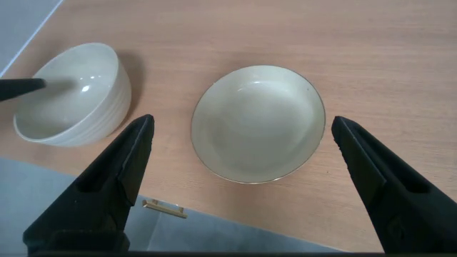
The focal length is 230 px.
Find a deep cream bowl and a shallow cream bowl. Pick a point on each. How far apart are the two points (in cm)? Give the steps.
Deep cream bowl: pixel (71, 96), depth ≈ 34.3 cm
Shallow cream bowl: pixel (258, 125), depth ≈ 28.2 cm
Gap across the image ≈ 27.1 cm
Depth gap = 34.3 − 28.2 = 6.1 cm
Total distance = √(gap across the image² + depth gap²) = √(27.1² + 6.1²) = 27.8 cm
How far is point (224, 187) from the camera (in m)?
0.25
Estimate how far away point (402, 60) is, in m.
0.28
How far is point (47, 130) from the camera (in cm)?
30.0
